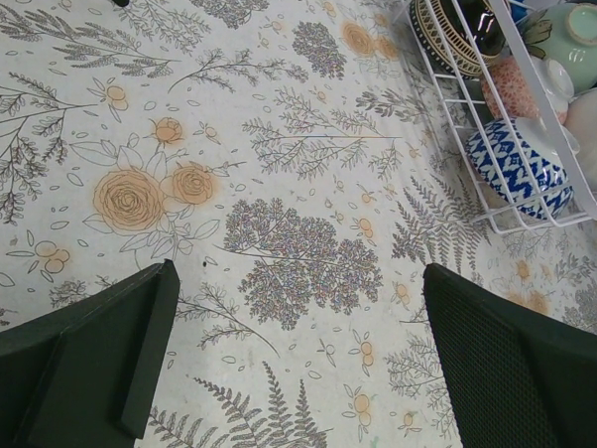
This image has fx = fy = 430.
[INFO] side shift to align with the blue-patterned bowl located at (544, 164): 21.7cm right.
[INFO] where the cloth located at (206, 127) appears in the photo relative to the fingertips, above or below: Above.
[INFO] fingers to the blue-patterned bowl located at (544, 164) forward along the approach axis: 19.5cm.
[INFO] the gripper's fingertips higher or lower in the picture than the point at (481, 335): Higher.
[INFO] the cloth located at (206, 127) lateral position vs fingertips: 6.5cm left.
